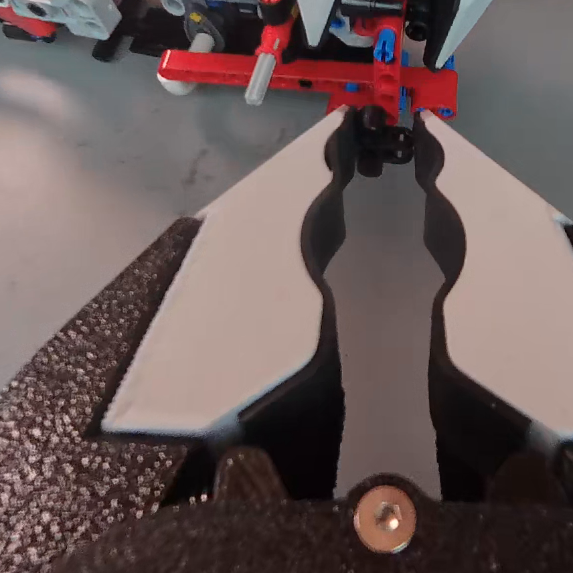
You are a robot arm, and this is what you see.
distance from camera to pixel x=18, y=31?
Around 8.7 inches.

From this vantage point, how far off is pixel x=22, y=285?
Around 7.7 inches.

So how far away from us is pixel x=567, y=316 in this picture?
Around 2.9 inches.

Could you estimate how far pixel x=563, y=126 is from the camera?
Around 7.9 inches.

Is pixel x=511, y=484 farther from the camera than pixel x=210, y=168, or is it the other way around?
Pixel x=210, y=168.

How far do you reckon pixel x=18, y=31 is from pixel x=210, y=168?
Around 3.8 inches.

